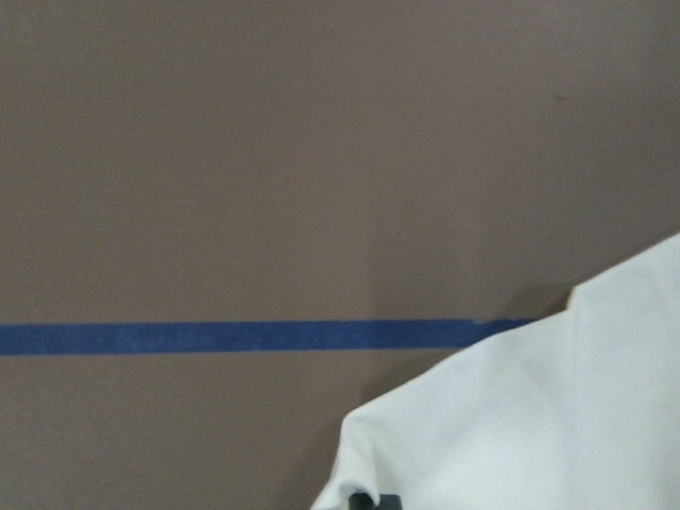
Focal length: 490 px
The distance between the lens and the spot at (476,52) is 6 inches.
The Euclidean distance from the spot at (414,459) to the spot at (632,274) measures 4 inches.
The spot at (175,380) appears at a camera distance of 6 inches.
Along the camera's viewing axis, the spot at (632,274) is 7 inches out.
